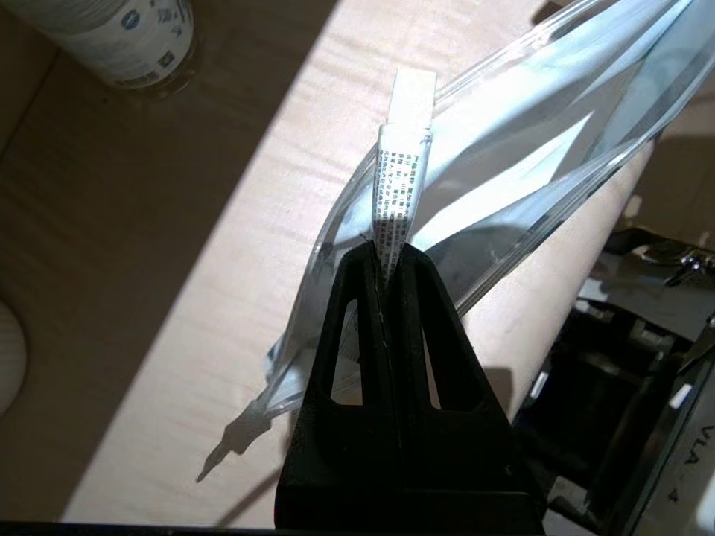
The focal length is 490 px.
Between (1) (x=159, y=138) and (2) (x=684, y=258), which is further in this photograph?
(2) (x=684, y=258)

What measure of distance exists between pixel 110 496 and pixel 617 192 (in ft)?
1.129

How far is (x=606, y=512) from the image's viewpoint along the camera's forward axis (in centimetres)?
42.4

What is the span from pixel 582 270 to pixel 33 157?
1.128ft

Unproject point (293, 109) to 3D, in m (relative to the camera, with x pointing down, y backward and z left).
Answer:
(-0.095, -0.291, 0.039)

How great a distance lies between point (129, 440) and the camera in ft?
0.920

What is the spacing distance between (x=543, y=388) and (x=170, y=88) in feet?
2.326

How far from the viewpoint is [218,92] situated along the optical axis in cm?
29.6

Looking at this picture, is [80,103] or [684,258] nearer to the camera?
[80,103]

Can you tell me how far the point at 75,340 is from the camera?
28.9 centimetres

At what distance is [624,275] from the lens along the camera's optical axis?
2.496 feet

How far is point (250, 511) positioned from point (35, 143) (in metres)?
0.265

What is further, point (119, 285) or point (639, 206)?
point (639, 206)

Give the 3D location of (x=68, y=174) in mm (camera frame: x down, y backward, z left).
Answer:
(-59, -299, 183)

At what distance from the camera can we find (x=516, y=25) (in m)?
0.285

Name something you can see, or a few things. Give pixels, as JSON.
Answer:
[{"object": "white comb", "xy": [402, 171]}]

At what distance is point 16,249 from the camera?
297 millimetres

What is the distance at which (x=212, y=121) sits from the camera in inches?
11.60
